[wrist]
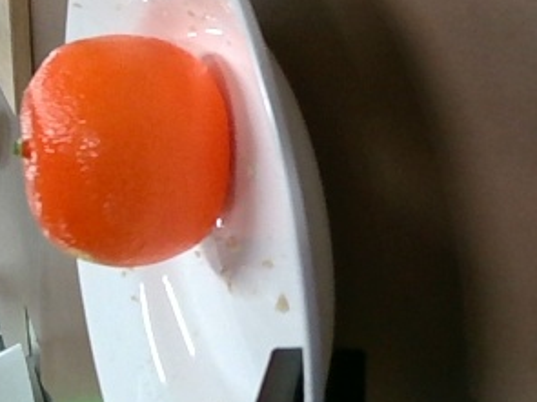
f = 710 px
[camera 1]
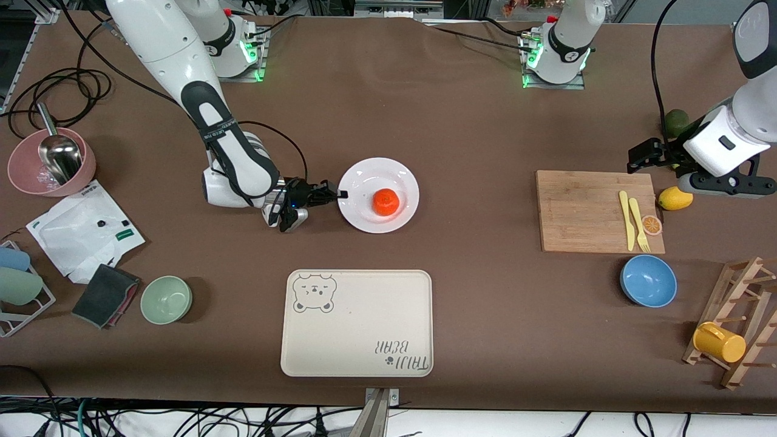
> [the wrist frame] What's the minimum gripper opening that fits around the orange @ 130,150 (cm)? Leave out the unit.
6.1
